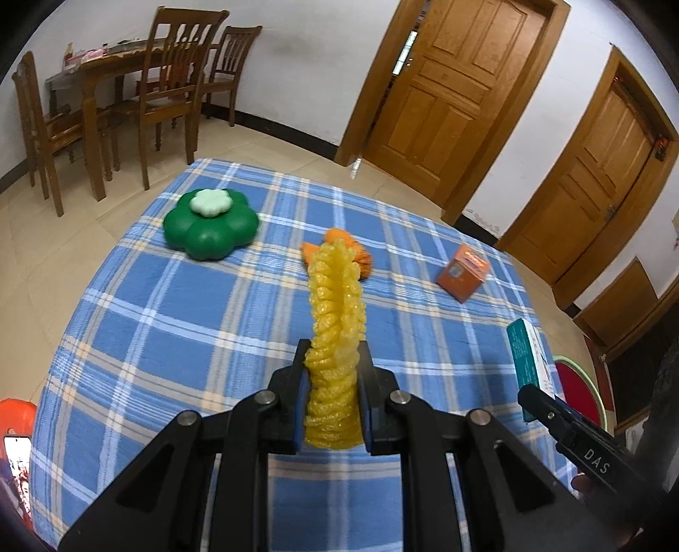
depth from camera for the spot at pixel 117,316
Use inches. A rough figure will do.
6in

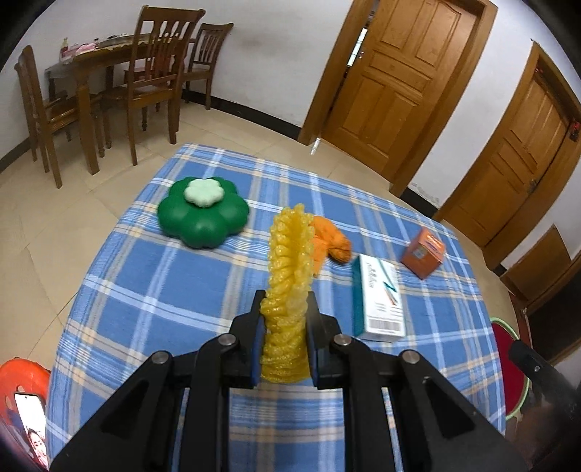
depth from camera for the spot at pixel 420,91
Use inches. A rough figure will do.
49in

